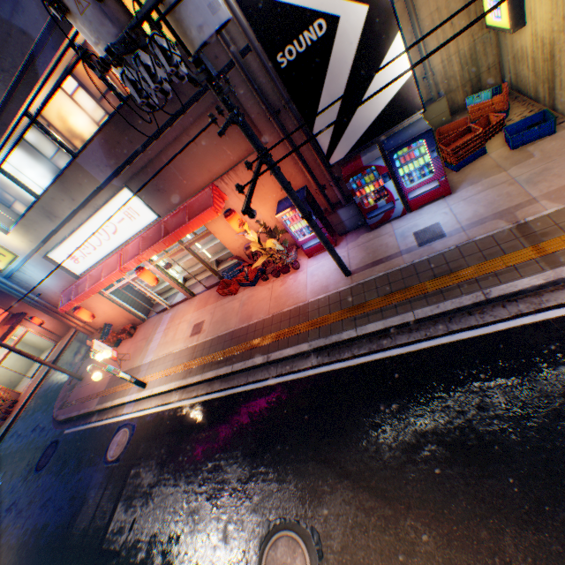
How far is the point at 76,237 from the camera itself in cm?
1170

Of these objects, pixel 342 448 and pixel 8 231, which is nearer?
pixel 342 448

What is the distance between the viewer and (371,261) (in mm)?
8195

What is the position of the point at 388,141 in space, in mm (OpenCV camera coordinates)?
(2877, -3808, 7641)

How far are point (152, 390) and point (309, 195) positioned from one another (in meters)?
9.15

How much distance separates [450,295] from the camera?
614 centimetres

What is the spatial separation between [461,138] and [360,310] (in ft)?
20.1

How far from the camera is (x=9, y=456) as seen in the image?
15320 millimetres

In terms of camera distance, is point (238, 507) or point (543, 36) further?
point (543, 36)

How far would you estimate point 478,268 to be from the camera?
6.14 meters

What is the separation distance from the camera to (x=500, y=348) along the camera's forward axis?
517 cm

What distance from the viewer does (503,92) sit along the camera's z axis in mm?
8281

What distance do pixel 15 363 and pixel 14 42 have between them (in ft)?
83.9

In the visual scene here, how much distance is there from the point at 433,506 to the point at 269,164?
6.82 m

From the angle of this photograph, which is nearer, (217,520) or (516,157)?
(217,520)

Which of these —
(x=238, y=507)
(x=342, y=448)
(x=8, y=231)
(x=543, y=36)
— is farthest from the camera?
(x=8, y=231)

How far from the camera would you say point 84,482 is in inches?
393

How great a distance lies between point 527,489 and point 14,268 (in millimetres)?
18593

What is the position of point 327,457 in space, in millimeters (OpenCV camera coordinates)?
(922, 3555, 5730)

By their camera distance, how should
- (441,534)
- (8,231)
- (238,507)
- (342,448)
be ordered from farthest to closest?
(8,231) > (238,507) > (342,448) > (441,534)

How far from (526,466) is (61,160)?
48.7 feet

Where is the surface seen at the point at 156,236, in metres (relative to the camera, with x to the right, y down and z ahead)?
(-4.64, -1.71, 10.41)

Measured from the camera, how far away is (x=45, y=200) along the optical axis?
1027 cm
